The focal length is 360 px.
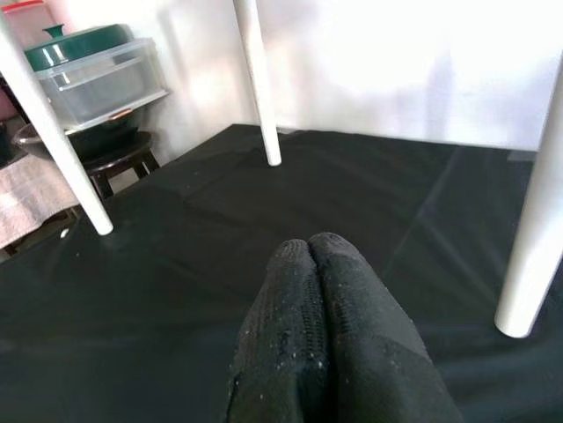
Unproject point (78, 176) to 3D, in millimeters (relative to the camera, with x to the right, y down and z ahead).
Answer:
(-311, -52, 535)

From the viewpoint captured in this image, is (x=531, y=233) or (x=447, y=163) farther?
(x=447, y=163)

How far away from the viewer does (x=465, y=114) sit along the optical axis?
599 mm

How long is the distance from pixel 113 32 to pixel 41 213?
0.62 meters

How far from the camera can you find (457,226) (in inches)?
17.14

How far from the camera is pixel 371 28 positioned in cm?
61.3

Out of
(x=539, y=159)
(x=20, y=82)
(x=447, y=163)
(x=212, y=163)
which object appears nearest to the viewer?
(x=539, y=159)

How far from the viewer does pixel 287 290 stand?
6.9 cm

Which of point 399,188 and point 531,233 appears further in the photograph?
point 399,188

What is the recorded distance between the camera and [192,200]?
63.3cm

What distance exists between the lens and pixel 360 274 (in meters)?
0.07

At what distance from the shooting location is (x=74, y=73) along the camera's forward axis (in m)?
0.84

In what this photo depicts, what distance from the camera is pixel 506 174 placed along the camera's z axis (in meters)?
0.51

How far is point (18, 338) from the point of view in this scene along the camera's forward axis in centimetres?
43.3

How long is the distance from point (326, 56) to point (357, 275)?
2.279 ft

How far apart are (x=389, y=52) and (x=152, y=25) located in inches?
24.52

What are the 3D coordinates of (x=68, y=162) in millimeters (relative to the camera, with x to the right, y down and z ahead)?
(-315, -71, 516)

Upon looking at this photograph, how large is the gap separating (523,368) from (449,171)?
31.9 centimetres

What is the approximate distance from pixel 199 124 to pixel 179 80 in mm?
126

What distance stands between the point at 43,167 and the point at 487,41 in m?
1.20

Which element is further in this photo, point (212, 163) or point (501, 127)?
point (212, 163)

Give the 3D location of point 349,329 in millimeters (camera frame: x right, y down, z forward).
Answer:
(11, 20, 61)

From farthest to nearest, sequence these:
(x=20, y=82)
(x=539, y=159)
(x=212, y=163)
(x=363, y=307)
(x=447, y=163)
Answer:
(x=212, y=163)
(x=447, y=163)
(x=20, y=82)
(x=539, y=159)
(x=363, y=307)
